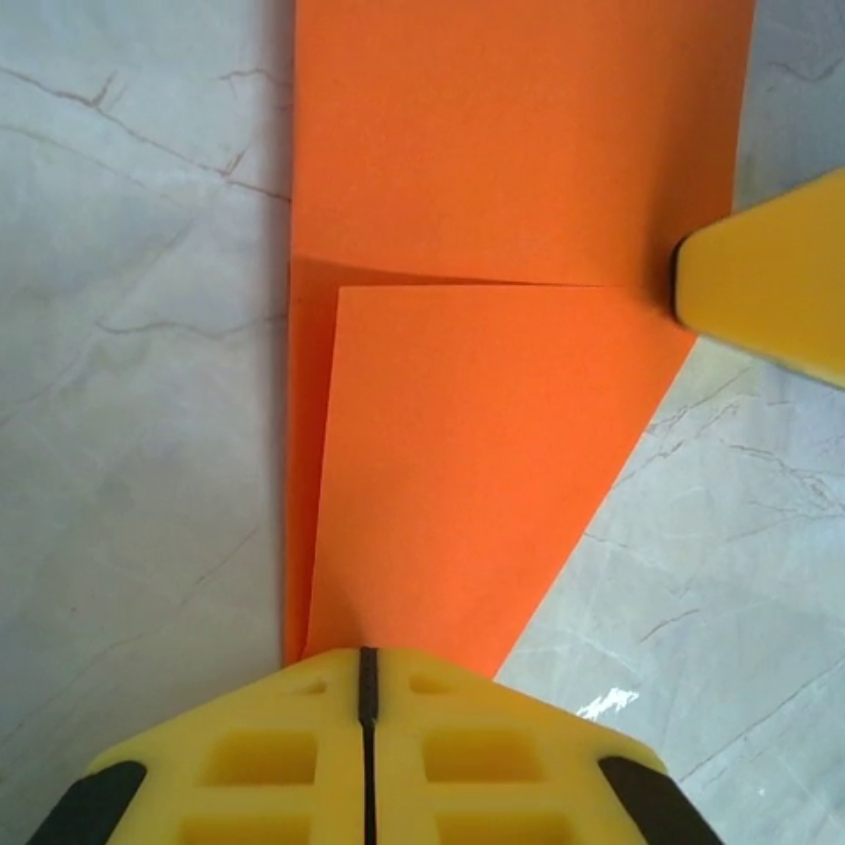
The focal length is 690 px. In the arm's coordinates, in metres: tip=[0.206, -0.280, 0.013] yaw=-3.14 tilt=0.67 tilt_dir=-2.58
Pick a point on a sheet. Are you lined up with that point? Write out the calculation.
Sheet: pixel (513, 176)
Where the gripper would land, going straight down: (358, 680)
Error right in the image ≈ 0.024 m
Error up in the image ≈ 0.069 m
Image right, in the arm's axes = (cos(yaw), sin(yaw)) = (cos(-3.14), sin(-3.14)) = (-1.000, -0.002)
Image up, in the arm's axes = (-sin(yaw), cos(yaw)) = (0.002, -1.000)
Move = error right × image right + error up × image up = 0.024 × (-1.000, -0.002) + 0.069 × (0.002, -1.000) = (-0.024, -0.069) m
Goal = tip + move = (0.206, -0.280) + (-0.024, -0.069) = (0.182, -0.349) m
Length of the move = √((-0.024)² + (-0.069)²) = 0.073 m
Lined up (within 0.02 m)? 0.073 ≥ 0.02, so no
